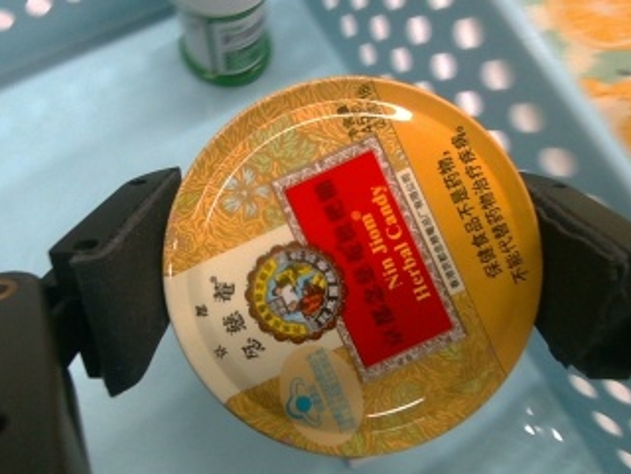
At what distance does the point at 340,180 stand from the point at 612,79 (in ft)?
0.599

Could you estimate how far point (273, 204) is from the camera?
7.3cm

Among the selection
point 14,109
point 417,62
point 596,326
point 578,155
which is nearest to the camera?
point 596,326

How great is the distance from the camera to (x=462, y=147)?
0.237 ft

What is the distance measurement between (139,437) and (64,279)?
11.2cm

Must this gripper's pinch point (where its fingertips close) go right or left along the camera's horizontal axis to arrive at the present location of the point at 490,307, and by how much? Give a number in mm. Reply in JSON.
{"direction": "right", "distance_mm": 26}

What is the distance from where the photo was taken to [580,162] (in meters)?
0.113

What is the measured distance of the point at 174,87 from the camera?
18.2 cm

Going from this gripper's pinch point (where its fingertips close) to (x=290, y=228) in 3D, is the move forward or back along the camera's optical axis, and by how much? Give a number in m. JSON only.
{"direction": "back", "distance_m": 0.035}

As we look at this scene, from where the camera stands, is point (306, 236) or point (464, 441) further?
point (464, 441)

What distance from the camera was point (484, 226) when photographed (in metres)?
0.073

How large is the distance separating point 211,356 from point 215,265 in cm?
1.6

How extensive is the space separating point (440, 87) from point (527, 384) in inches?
4.77

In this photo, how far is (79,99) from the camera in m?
0.177

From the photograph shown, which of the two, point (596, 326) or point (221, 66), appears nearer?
point (596, 326)

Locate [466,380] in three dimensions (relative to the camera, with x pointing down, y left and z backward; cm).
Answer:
(2.5, -2.6, -7.4)

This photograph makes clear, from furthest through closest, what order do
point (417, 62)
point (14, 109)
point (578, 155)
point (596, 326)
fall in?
point (14, 109), point (417, 62), point (578, 155), point (596, 326)

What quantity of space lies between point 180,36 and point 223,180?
5.73 inches

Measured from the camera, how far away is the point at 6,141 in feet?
0.559

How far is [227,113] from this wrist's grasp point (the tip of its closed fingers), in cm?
9.8

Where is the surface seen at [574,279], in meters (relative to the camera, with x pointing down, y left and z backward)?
(0.007, -0.043, -0.071)

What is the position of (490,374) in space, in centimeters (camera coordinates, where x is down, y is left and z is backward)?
(2.4, -3.0, -7.4)

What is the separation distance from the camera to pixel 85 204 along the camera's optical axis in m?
0.169

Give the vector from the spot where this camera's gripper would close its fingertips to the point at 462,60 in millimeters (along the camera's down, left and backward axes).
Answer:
(-50, -41, -23)

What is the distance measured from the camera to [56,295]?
6.9cm

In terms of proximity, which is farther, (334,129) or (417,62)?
(417,62)

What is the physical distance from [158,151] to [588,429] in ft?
0.662
